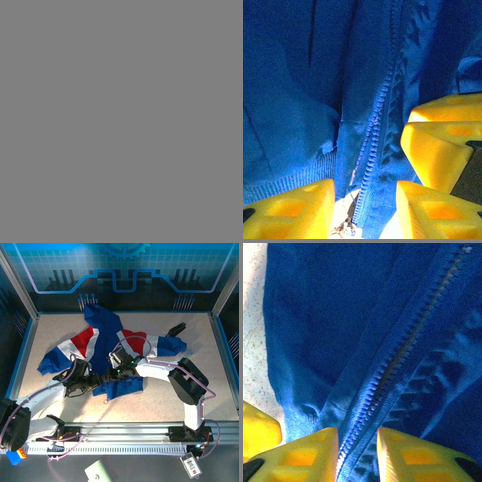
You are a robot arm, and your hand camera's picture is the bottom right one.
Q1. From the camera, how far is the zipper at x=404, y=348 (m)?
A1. Roughly 0.097 m.

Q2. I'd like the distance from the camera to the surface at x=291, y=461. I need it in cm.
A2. It's roughly 7.0 cm from the lens.

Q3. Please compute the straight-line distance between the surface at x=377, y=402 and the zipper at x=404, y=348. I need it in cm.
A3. That's roughly 3.1 cm.

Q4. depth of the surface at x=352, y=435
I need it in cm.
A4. Roughly 11.2 cm.

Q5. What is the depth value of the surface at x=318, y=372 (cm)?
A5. It's about 12.7 cm away.

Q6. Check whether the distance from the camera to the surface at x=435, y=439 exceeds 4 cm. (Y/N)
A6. Y

